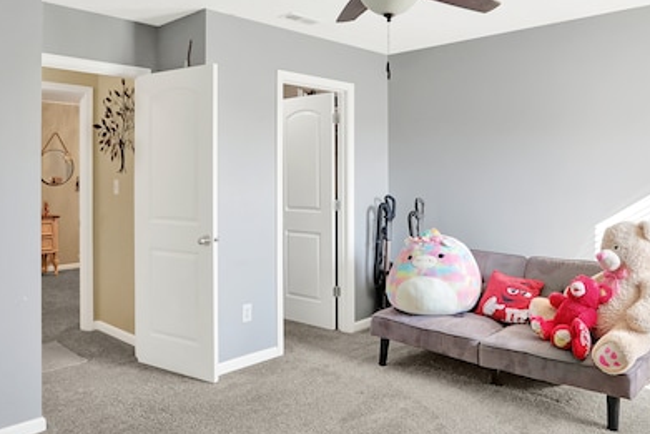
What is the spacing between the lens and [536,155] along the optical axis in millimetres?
4185

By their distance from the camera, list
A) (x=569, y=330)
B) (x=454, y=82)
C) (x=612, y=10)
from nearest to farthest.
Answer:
(x=569, y=330) → (x=612, y=10) → (x=454, y=82)

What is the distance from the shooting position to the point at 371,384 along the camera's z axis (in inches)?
144

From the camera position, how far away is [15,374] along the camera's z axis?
3097 millimetres

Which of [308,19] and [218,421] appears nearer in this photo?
[218,421]

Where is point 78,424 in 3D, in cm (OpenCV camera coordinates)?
(-132, 111, 321)

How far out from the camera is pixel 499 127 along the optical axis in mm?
4389

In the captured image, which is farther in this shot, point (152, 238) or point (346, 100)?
point (346, 100)

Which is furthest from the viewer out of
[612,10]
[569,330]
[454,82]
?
[454,82]

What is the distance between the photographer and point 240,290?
409cm

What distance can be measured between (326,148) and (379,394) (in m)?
2.24

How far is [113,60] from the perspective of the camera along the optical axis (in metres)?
3.99

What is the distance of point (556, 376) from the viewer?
3073mm

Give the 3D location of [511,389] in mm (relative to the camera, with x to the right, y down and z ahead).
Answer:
(1150, 1058, 3473)

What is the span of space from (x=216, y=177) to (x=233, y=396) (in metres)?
1.37

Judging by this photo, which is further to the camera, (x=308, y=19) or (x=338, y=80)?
(x=338, y=80)

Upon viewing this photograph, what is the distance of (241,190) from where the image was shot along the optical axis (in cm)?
407

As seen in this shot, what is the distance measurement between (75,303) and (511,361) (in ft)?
15.4

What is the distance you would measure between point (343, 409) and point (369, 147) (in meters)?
2.48

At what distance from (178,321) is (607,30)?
354 centimetres

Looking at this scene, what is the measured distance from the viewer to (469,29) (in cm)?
417

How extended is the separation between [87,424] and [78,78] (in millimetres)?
2962

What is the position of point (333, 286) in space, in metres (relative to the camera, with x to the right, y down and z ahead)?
(0.08, 0.61, 5.02)
